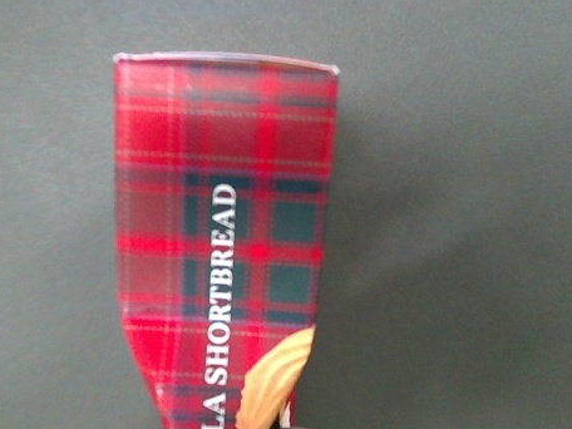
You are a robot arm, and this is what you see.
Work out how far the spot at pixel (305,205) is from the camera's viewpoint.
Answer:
around 9.4cm
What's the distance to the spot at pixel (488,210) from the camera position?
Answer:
around 20.5cm
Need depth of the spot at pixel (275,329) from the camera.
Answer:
around 9.7cm
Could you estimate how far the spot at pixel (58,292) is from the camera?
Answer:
around 20.7cm
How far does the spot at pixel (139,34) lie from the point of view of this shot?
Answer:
around 19.3cm
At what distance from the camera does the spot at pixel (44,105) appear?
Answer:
around 19.6cm
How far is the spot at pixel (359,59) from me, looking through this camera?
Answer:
around 19.5cm
